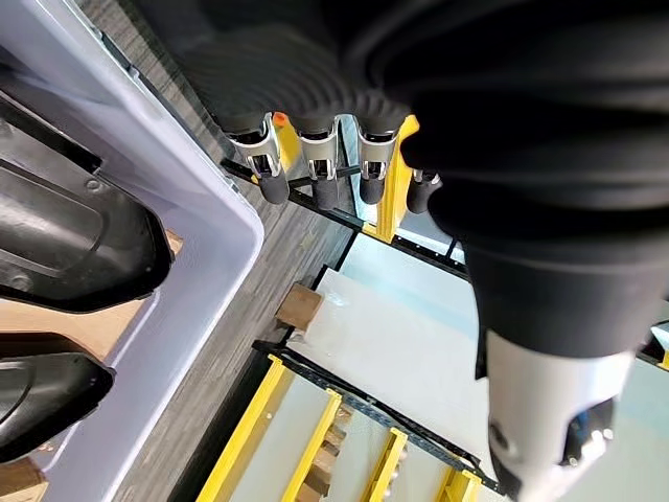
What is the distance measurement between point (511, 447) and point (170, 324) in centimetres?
40.8

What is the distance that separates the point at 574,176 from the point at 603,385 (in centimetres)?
3.8

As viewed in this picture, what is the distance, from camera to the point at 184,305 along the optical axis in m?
0.404

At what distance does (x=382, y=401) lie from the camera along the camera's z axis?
1534 mm

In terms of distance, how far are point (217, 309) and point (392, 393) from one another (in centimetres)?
132.1

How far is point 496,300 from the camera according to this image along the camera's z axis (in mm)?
62

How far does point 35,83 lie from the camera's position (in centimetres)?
24.1

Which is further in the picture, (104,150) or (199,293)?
(199,293)

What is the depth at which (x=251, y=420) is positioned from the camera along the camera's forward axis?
1.308m

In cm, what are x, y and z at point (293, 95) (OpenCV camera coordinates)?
(-1.2, -4.4, 8.2)

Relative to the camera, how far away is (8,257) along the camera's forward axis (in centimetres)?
25.0

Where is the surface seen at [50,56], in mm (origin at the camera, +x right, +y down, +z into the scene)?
(-189, -138, 209)

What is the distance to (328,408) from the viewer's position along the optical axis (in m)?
1.391

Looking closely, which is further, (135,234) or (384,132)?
(135,234)

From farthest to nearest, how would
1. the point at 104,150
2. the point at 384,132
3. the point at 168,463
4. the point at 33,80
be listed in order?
the point at 168,463, the point at 104,150, the point at 33,80, the point at 384,132

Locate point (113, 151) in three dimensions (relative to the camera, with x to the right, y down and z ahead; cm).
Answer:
(-22.5, -11.7, 32.4)

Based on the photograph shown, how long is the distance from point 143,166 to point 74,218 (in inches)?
3.60

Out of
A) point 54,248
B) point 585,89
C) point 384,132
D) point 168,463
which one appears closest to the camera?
point 585,89

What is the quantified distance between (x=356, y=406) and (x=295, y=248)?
0.711 metres

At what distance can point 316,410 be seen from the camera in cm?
147.4

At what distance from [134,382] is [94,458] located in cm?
8.6

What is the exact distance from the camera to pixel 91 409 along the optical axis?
34.1 cm
